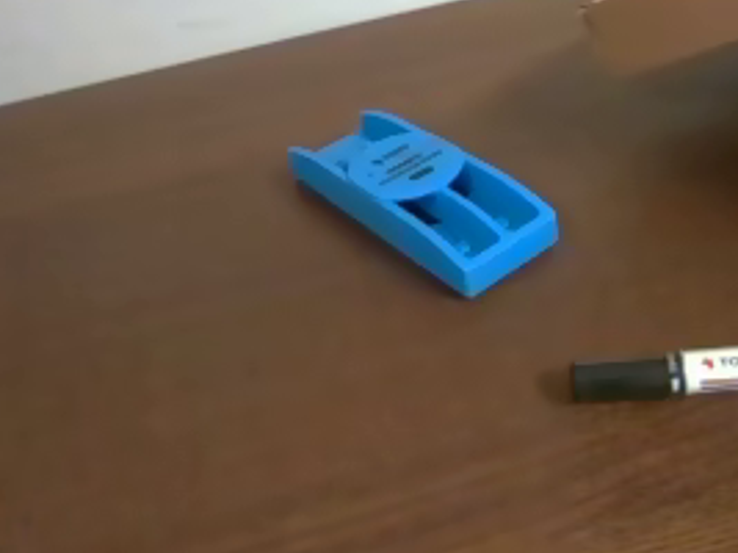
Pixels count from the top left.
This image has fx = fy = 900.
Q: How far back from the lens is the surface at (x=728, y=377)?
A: 12.1 in
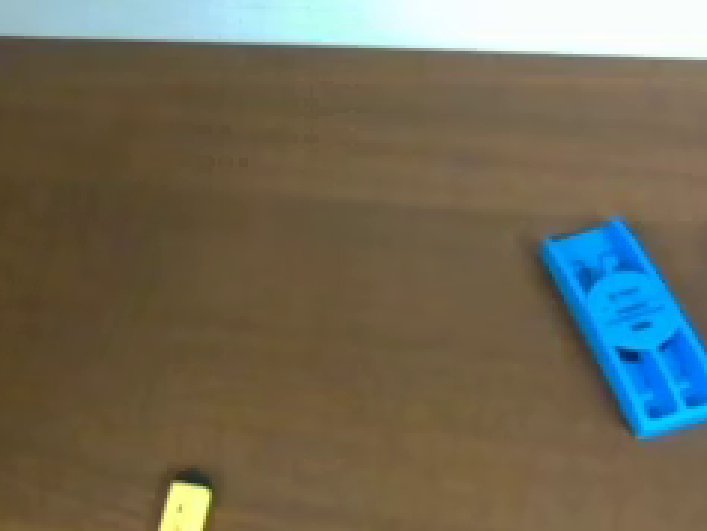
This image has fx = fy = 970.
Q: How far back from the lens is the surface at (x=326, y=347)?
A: 26.0 in
